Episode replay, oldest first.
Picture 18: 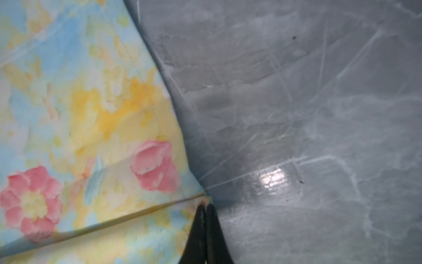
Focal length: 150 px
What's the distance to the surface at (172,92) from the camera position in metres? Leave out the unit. 0.092
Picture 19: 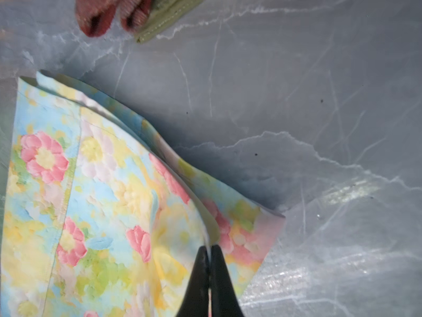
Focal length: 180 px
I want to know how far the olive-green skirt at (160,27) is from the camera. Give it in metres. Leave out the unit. 0.134
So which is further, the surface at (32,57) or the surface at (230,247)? surface at (32,57)
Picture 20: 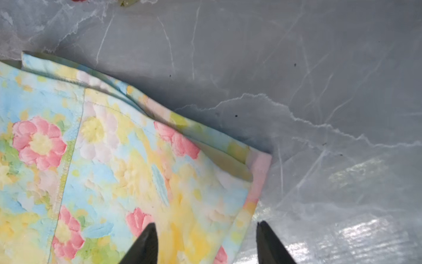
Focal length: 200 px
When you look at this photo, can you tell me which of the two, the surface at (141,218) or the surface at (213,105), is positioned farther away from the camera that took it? surface at (141,218)
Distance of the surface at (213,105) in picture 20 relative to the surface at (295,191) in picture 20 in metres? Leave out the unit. 0.078
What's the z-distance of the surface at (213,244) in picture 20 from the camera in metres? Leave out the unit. 0.132
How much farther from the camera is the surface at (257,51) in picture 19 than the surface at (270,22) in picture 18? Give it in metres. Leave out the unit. 0.033
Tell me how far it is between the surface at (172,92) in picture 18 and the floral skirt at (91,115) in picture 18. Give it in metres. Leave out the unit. 0.054
